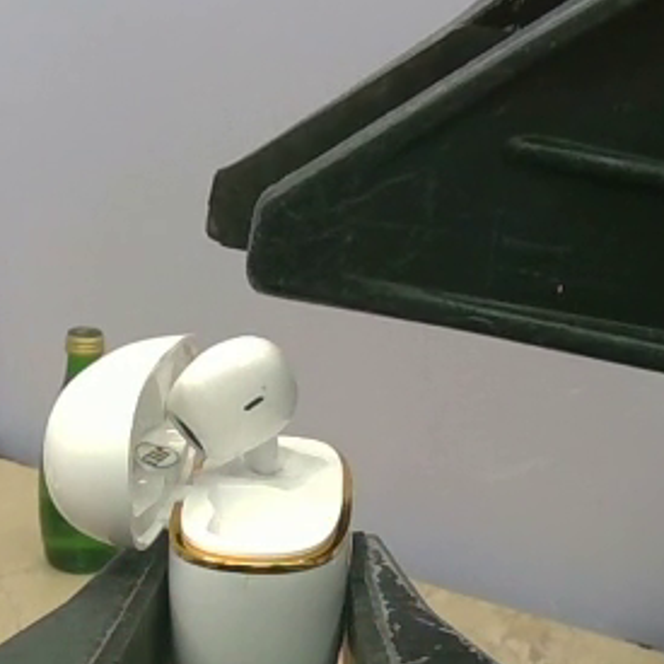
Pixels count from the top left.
Quick check: width of the earbud at pixel (x=233, y=402)?
0.017m
Work out how far the earbud at pixel (x=233, y=402) is from the white gold-rimmed charging case at pixel (x=259, y=544).
0.020m
what depth is the earbud at pixel (x=233, y=402) at
A) 0.120m B) 0.079m
A) 0.120m
